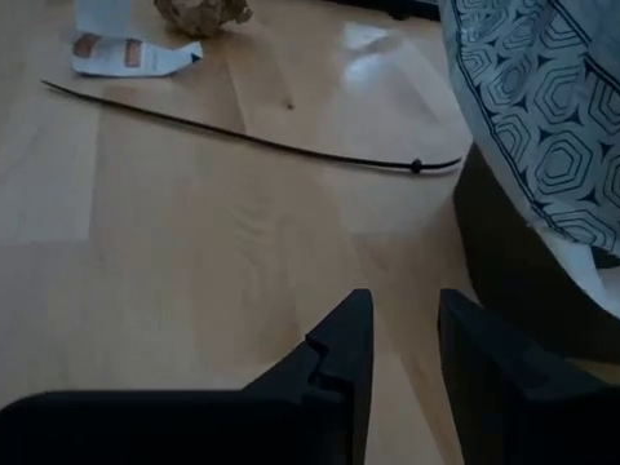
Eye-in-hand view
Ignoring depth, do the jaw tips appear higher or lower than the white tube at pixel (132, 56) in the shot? lower
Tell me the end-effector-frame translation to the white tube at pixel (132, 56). left: 174 mm, up: 70 mm and forward: 225 mm
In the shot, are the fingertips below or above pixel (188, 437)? above
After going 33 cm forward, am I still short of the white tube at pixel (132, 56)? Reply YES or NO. NO
